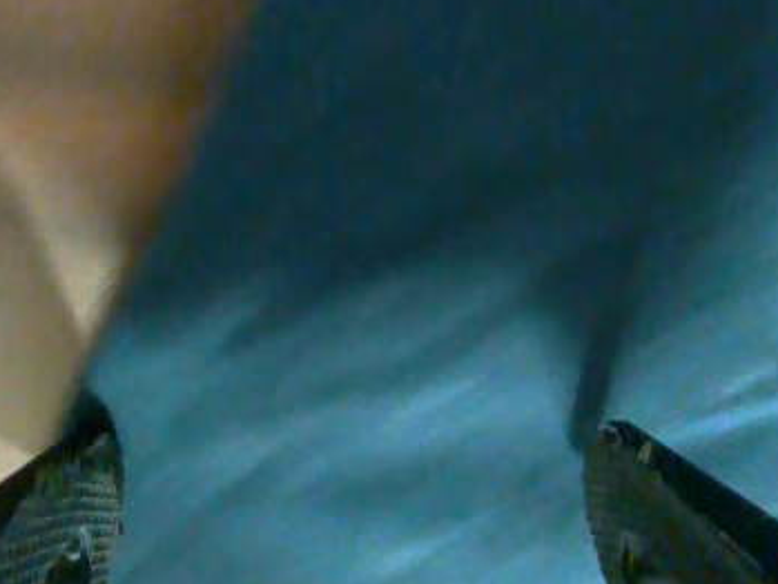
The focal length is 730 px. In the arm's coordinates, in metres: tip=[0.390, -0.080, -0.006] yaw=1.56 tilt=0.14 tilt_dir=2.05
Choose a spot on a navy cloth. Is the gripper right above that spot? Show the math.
Navy cloth: at (627, 172)
Going straight down, the gripper lands at: (343, 442)
Error right in the image ≈ 0.035 m
Error up in the image ≈ 0.037 m
Image right, in the arm's axes = (cos(yaw), sin(yaw)) = (cos(1.56), sin(1.56)) = (0.011, 1.000)
Image up, in the arm's axes = (-sin(yaw), cos(yaw)) = (-1.000, 0.011)
Move = error right × image right + error up × image up = 0.035 × (0.011, 1.000) + 0.037 × (-1.000, 0.011) = (-0.037, 0.035) m
Goal = tip + move = (0.390, -0.080) + (-0.037, 0.035) = (0.353, -0.045) m
Distance to move = √((-0.037)² + 0.035²) = 0.051 m
Lined up (within 0.02 m)? 0.051 ≥ 0.02, so no
